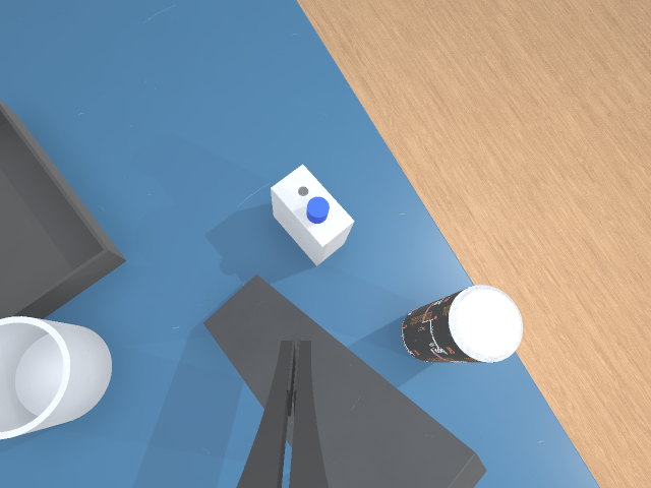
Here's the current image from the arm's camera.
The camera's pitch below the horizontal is 73 deg.
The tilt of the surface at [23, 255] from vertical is 90 deg.
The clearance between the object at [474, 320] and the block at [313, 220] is 9.6 centimeters.
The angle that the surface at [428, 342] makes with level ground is 90 deg.
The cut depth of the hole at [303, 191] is 1.7 centimeters.
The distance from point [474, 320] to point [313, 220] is 14.8 centimeters.
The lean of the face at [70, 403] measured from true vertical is 0 deg.
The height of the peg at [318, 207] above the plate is 1.6 centimeters.
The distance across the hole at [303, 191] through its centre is 0.9 centimeters.
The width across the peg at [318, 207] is 1.9 centimeters.
